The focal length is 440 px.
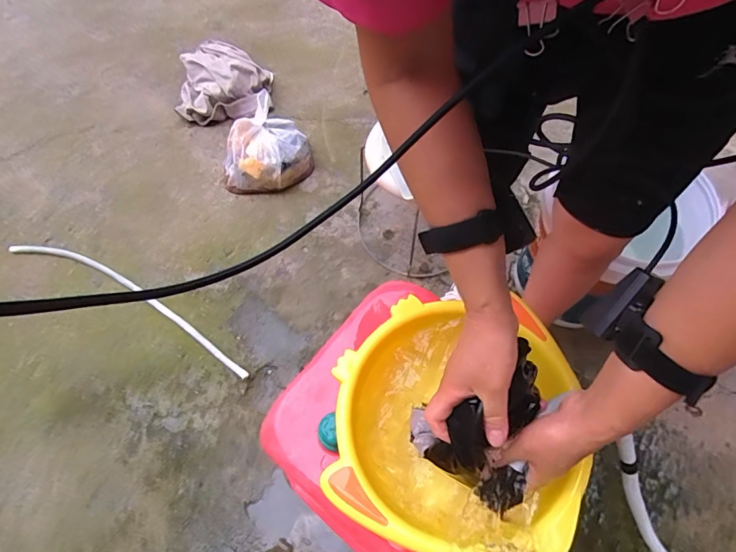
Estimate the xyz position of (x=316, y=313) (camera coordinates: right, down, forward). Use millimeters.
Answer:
(-133, 97, 1116)

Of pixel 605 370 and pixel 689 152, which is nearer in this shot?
pixel 605 370

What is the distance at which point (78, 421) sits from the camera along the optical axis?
101.6 cm

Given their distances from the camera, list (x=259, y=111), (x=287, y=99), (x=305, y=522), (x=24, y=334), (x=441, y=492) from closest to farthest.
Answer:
(x=441, y=492)
(x=305, y=522)
(x=24, y=334)
(x=259, y=111)
(x=287, y=99)

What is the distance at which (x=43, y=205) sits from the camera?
1313 mm

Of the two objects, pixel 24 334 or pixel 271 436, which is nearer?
pixel 271 436

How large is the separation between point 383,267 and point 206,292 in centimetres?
47.2

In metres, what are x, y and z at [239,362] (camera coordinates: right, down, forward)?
(-0.313, 0.211, 1.060)

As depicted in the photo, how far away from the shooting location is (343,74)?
4.903 ft

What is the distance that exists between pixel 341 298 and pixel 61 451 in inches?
28.44

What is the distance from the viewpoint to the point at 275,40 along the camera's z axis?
157.7 centimetres

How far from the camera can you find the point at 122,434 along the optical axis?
995 millimetres

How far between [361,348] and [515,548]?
237mm

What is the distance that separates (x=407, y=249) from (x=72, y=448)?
3.032 ft

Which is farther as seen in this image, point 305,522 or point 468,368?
point 305,522

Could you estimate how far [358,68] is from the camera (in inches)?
57.70

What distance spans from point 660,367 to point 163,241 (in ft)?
3.983

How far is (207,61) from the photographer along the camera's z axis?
1.409 metres

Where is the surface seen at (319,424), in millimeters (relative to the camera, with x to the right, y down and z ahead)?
(-58, 178, 523)

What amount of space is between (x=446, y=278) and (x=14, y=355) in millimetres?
1090

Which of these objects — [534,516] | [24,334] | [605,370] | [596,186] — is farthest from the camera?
[24,334]

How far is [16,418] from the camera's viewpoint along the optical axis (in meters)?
1.021

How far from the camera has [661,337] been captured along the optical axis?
317mm
